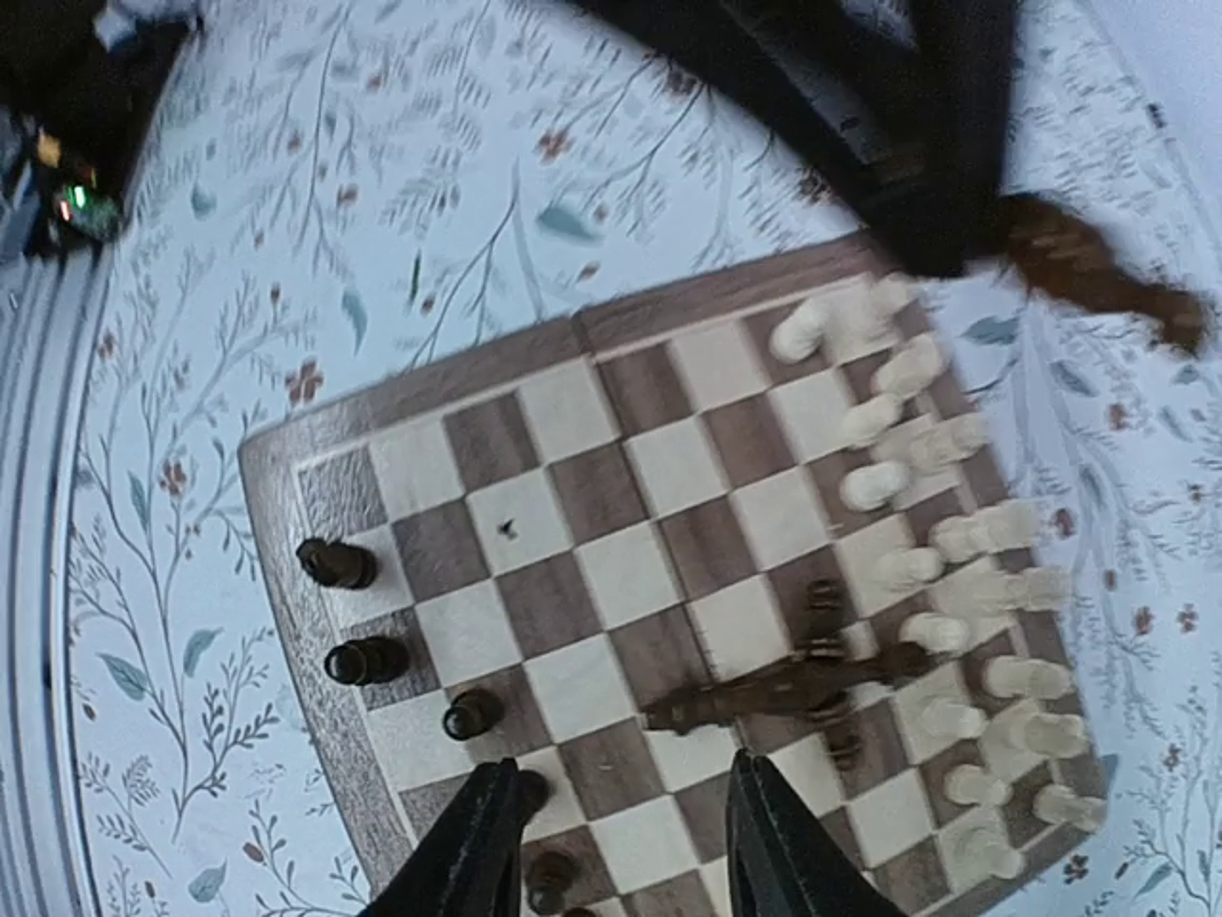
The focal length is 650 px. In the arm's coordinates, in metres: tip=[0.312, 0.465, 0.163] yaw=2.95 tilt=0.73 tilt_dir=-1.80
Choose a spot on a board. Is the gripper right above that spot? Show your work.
Board: at (600, 514)
Spot straight below the gripper: (609, 710)
Gap right in the image ~ -0.002 m
Gap up in the image ~ 0.069 m
Image right, in the arm's axes = (cos(yaw), sin(yaw)) = (cos(2.95), sin(2.95)) = (-0.982, 0.190)
Image up, in the arm's axes = (-sin(yaw), cos(yaw)) = (-0.190, -0.982)
Move = gap right * image right + gap up * image up = -0.002 * (-0.982, 0.190) + 0.069 * (-0.190, -0.982) = (-0.011, -0.068) m
Goal = tip + move = (0.312, 0.465) + (-0.011, -0.068) = (0.301, 0.397) m
Distance to move = sqrt((-0.011)**2 + (-0.068)**2) = 0.069 m
Lined up (within 0.02 m)? 0.069 >= 0.02, so no
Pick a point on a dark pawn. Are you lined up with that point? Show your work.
Dark pawn: at (337, 564)
Spot straight below the gripper: (609, 710)
Gap right in the image ~ -0.085 m
Gap up in the image ~ 0.047 m
Image right, in the arm's axes = (cos(yaw), sin(yaw)) = (cos(2.95), sin(2.95)) = (-0.982, 0.190)
Image up, in the arm's axes = (-sin(yaw), cos(yaw)) = (-0.190, -0.982)
Move = gap right * image right + gap up * image up = -0.085 * (-0.982, 0.190) + 0.047 * (-0.190, -0.982) = (0.075, -0.062) m
Goal = tip + move = (0.312, 0.465) + (0.075, -0.062) = (0.387, 0.403) m
Distance to move = sqrt(0.075**2 + (-0.062)**2) = 0.097 m
Lined up (within 0.02 m)? 0.097 >= 0.02, so no
